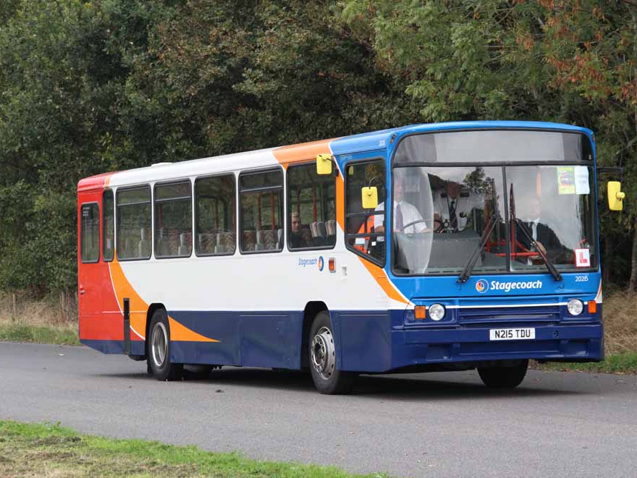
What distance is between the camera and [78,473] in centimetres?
962

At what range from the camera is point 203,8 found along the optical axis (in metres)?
28.7

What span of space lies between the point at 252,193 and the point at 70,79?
16319 millimetres

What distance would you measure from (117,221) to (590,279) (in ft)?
29.5

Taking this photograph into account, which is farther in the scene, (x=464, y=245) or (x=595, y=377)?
(x=595, y=377)

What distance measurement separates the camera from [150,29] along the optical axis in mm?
31069

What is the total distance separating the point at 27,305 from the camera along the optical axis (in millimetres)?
40550

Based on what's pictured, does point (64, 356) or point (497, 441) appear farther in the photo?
point (64, 356)

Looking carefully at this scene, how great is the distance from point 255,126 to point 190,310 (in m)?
9.75

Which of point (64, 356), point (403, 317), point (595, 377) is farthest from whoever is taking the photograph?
point (64, 356)

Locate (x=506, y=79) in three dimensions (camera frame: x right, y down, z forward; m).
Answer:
(2.79, -2.36, 20.87)

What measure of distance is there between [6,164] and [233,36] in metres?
16.4

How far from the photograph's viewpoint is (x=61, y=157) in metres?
34.9

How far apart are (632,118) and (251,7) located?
884 cm

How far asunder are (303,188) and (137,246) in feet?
16.8

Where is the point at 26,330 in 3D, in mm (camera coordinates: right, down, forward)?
(-7197, 2240, 34637)

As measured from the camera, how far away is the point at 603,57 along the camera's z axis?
60.6 ft

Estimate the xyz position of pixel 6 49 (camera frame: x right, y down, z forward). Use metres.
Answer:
(-7.67, -4.65, 34.61)

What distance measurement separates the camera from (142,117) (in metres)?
31.4

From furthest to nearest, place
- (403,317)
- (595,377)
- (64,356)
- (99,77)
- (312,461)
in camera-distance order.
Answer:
(99,77) > (64,356) > (595,377) > (403,317) > (312,461)

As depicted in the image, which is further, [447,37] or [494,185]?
[447,37]

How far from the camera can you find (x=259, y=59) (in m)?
26.3

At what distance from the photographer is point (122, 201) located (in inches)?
866
